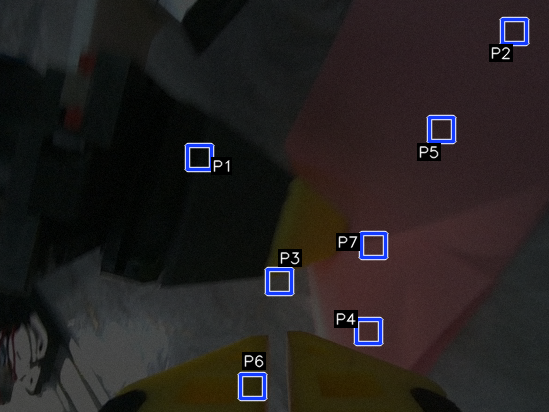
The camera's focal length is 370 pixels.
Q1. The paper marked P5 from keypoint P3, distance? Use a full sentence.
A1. The actual distance between the paper marked P5 and keypoint P3 is close to 3.7 inches.

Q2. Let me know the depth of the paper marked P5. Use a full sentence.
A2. The paper marked P5 lies at roughly 5.1 inches from the camera.

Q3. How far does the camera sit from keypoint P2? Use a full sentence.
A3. Along the camera's viewing axis, keypoint P2 is 4.6 inches out.

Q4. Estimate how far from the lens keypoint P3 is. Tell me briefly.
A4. Keypoint P3 sits 6.6 inches from the camera.

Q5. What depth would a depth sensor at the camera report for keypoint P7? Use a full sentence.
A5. The estimated depth of keypoint P7 from the camera is 5.6 inches.

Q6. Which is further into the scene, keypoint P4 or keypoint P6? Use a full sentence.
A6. Of keypoint P4 and keypoint P6, the camera is farther from keypoint P4.

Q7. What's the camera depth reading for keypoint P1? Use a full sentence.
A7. Relative to the camera, keypoint P1 sits at a depth of 4.5 inches.

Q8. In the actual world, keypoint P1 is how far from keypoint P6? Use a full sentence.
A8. Keypoint P1 and keypoint P6 sit about 2.8 inches from each other.

